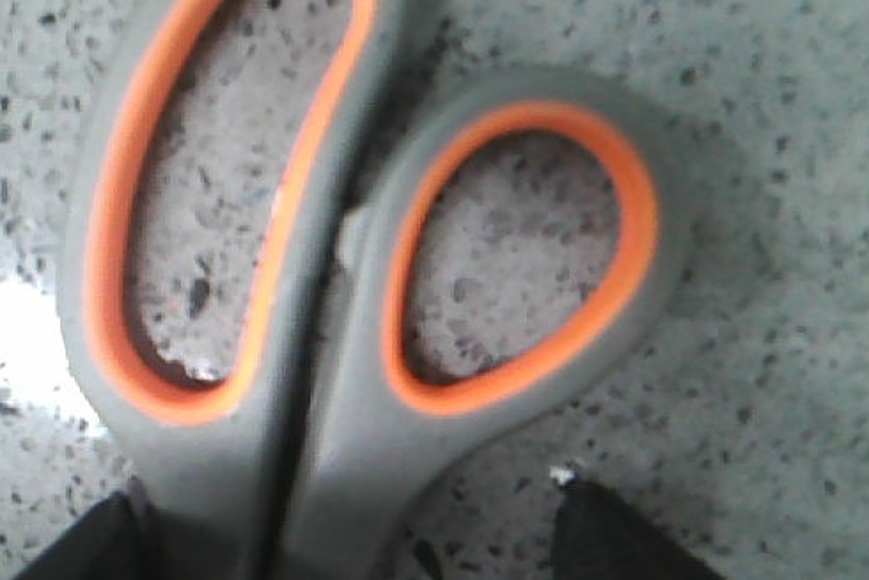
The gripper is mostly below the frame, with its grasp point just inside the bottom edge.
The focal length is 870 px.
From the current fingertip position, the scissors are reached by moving 1 cm to the left, 1 cm up and 0 cm forward.
